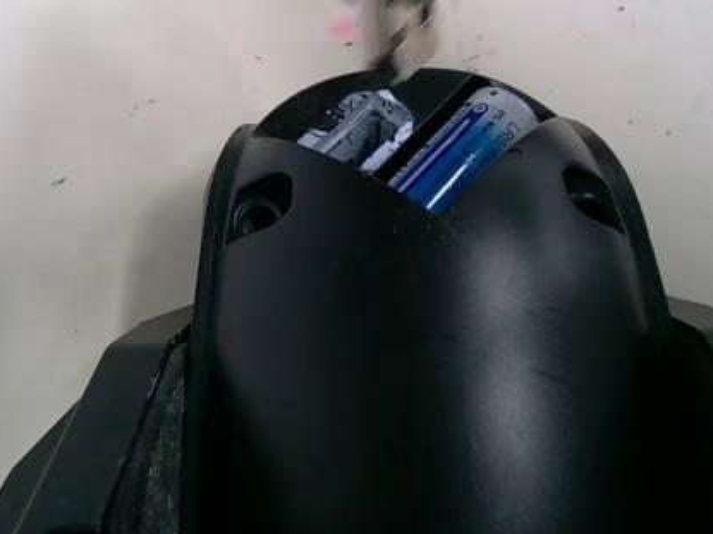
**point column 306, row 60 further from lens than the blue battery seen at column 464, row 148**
yep

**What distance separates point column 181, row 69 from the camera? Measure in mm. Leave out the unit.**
134

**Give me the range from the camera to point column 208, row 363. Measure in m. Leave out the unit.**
0.077

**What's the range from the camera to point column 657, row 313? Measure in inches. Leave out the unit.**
3.3

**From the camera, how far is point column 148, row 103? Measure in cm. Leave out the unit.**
13.0

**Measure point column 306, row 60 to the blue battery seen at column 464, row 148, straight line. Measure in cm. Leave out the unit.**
5.3

